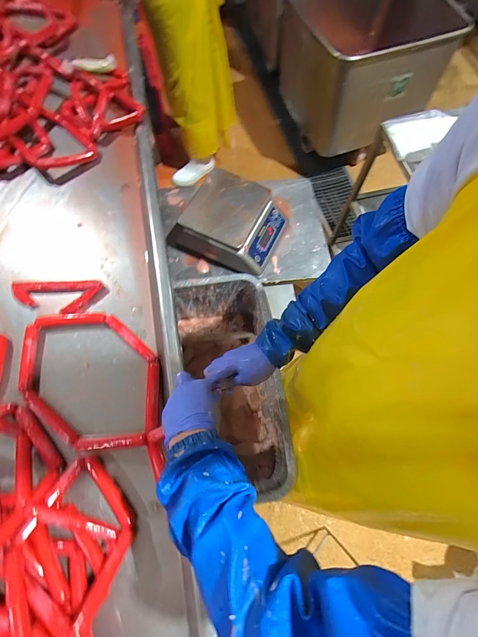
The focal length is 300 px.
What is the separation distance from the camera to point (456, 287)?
0.708 ft

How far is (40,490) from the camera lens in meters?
0.516

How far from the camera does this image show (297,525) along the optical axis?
1.195 m

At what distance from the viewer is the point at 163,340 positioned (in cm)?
63.9

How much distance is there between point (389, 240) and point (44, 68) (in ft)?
3.791

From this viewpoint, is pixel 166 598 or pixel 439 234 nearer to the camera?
pixel 439 234

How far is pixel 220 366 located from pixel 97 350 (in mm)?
298

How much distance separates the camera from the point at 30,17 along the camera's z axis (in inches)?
44.65

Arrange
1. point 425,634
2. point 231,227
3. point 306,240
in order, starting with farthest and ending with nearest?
point 306,240, point 231,227, point 425,634

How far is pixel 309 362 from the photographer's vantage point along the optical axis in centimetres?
44.5

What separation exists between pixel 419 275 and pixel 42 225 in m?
0.832

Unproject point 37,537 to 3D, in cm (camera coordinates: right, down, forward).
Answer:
(-32.6, 35.7, 49.6)

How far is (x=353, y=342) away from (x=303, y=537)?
1226mm

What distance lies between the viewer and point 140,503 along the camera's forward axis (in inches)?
21.30

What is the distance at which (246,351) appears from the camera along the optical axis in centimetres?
53.4

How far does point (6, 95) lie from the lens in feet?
2.801

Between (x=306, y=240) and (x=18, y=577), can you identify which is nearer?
(x=18, y=577)

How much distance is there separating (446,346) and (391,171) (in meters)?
1.966

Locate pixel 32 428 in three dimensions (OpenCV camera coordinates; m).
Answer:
(-0.383, 0.207, 0.578)

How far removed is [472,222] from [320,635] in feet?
1.074

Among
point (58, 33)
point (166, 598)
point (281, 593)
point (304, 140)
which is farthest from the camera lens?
point (304, 140)

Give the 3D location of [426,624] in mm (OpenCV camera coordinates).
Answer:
(111, 181, 166)

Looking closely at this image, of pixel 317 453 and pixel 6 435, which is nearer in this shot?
pixel 317 453
